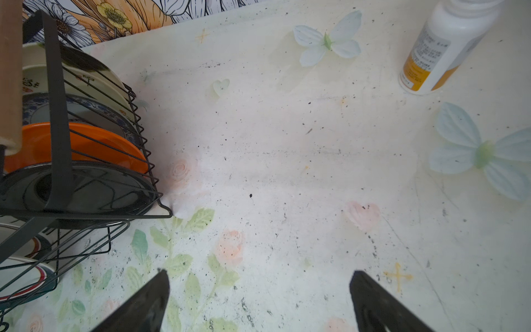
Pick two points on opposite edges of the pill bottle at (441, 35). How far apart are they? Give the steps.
Real size ≈ 5.0 cm
Opposite edges: (425, 23), (468, 54)
Size in the image = √((468 − 425)² + (54 − 23)²) = 53 px
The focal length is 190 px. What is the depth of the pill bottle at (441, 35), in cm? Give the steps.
Depth = focal length × real size ÷ size in the image = 190 × 5.0 ÷ 53 = 17.9 cm
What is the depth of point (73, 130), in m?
0.218
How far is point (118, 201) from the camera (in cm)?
26.7
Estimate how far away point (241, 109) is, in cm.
30.9
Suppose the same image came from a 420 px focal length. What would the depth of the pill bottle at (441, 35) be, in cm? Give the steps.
Depth = focal length × real size ÷ size in the image = 420 × 5.0 ÷ 53 = 39.6 cm
